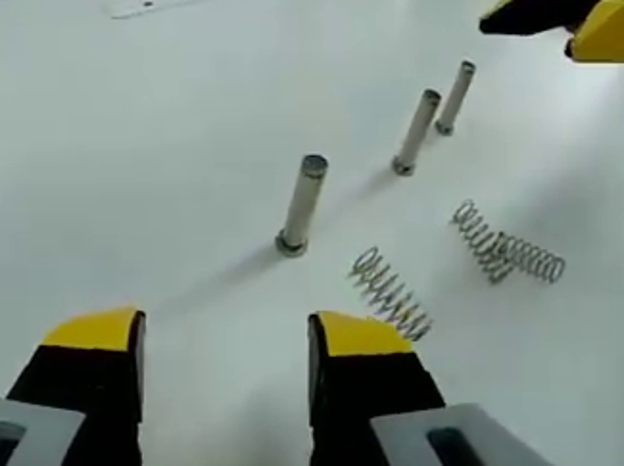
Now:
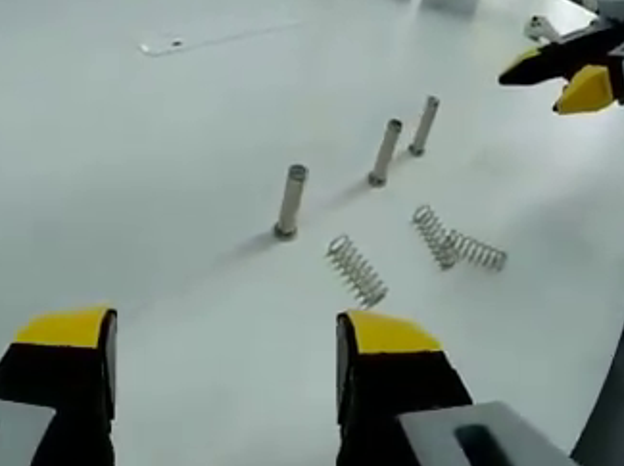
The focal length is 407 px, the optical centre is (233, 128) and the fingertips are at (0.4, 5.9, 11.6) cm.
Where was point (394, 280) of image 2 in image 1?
[432, 300]
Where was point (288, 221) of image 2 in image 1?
[298, 230]
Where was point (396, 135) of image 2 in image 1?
[432, 109]
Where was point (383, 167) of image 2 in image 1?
[412, 150]
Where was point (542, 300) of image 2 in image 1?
[601, 313]
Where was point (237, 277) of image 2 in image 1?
[239, 301]
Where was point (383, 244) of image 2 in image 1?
[415, 254]
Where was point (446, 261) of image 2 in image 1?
[495, 273]
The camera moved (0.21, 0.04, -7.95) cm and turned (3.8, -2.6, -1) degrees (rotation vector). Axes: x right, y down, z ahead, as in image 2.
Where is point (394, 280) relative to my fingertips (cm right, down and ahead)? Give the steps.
Same point in image 1: (432, 300)
Lens distortion: too large to triangulate
Depth ≈ 24.5 cm
Right of the camera ≈ 10.9 cm
Down from the camera ≈ 10.2 cm
From the fingertips = (right, down, depth) - fingertips = (10.9, 10.2, 24.5) - (0.4, 5.9, 11.6) = (10.5, 4.3, 12.9) cm
Between the fingers? no
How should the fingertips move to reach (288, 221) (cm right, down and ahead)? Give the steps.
Same point in image 1: (298, 230)
Lens distortion: small
With the camera's turn undone = (298, 230) rotated by (-3.8, 2.6, 1) degrees = (316, 262)
Parallax in y = 262 - 221 = 41 px
Pixels from centre = 262 - 128 = 134 px
Depth = (focal length · move down - pixels from centre · move ahead) / parallax = (407 · 0.04 - 134 · (-7.95)) / 41 = (16.28 - (-1065.3)) / 41 = 1081.58 / 41 = 26.4 cm
Right of the camera ≈ 3.7 cm
Down from the camera ≈ 6.3 cm
From the fingertips = (right, down, depth) - fingertips = (3.7, 6.3, 26.4) - (0.4, 5.9, 11.6) = (3.3, 0.4, 14.8) cm
Between the fingers? no
